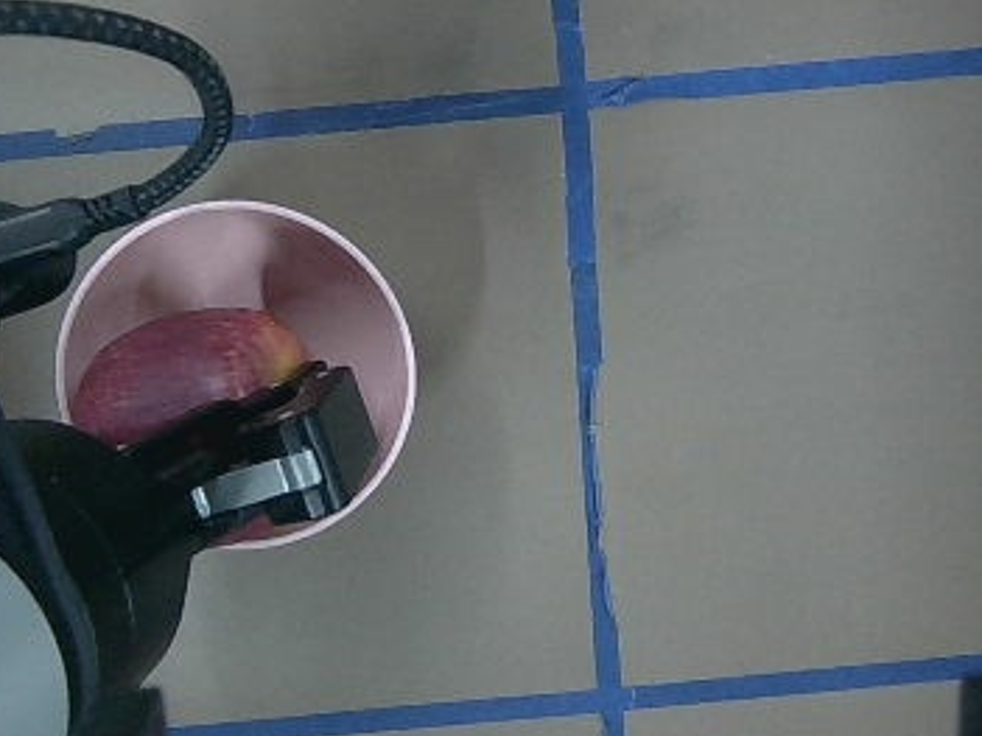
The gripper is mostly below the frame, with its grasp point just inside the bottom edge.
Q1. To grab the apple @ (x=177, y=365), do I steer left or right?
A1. left

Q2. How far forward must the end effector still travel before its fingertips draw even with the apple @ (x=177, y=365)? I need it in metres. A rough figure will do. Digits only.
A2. 0.24

